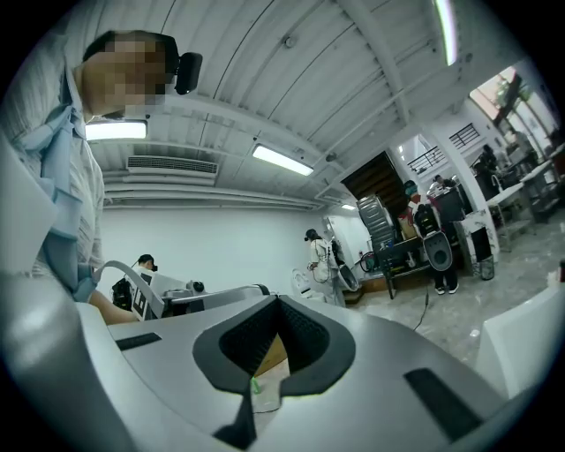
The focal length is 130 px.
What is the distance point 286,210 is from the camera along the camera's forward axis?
3.616 m

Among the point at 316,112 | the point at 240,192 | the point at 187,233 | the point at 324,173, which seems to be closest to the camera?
the point at 316,112

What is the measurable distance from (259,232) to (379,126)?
10.855 feet

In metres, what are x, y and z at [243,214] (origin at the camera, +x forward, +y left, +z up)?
(2.770, 0.716, 0.335)

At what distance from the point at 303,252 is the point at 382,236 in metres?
1.899

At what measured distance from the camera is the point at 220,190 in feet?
6.844

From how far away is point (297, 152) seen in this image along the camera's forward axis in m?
2.209

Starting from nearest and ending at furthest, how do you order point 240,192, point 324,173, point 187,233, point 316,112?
point 316,112, point 187,233, point 240,192, point 324,173

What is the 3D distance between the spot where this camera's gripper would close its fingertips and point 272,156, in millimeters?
1957

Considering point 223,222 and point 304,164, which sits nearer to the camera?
point 304,164

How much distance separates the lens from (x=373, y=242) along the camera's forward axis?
2568 millimetres

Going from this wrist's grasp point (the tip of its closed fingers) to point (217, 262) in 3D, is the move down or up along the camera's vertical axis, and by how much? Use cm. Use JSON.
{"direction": "down", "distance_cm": 49.8}

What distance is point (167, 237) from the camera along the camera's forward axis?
1.759 metres

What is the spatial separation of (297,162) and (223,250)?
1923mm

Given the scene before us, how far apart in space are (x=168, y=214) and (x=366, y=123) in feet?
12.633

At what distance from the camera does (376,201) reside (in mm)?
2511

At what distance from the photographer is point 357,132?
1983 mm

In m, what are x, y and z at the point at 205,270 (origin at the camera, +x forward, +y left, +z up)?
(1.946, 1.148, -0.653)

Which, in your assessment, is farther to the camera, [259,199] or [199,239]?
[259,199]

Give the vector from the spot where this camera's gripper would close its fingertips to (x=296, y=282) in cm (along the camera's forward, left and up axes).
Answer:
(258.1, -41.2, -104.6)

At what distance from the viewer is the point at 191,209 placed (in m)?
2.150

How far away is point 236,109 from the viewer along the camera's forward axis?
3.818ft

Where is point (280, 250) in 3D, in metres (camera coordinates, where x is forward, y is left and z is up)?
(2.956, -0.074, -0.457)

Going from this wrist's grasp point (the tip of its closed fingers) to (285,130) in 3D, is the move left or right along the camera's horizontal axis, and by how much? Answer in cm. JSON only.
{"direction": "right", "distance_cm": 13.1}

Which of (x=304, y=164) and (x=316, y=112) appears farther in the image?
(x=304, y=164)

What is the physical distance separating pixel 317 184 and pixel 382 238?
2.092m

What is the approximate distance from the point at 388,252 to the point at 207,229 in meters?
3.127
